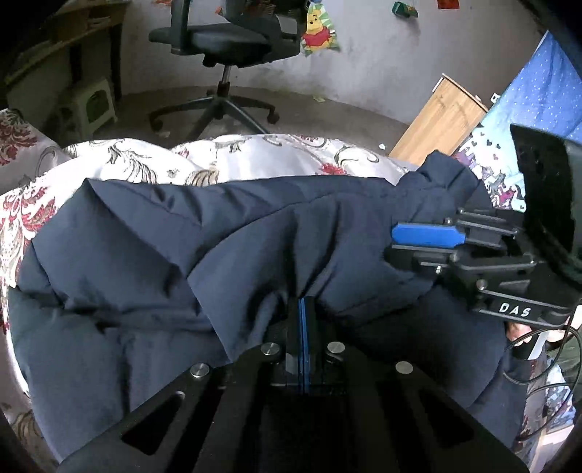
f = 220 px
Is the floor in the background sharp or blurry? Blurry
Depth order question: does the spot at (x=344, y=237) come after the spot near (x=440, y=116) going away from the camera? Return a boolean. False
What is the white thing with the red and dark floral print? It's a patterned cloth spread under the dark garment.
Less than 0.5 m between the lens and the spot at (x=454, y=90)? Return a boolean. False
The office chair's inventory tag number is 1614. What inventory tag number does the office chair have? 1614
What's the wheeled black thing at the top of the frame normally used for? Sitting on
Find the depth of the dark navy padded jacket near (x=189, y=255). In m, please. Somewhere near 0.107 m.
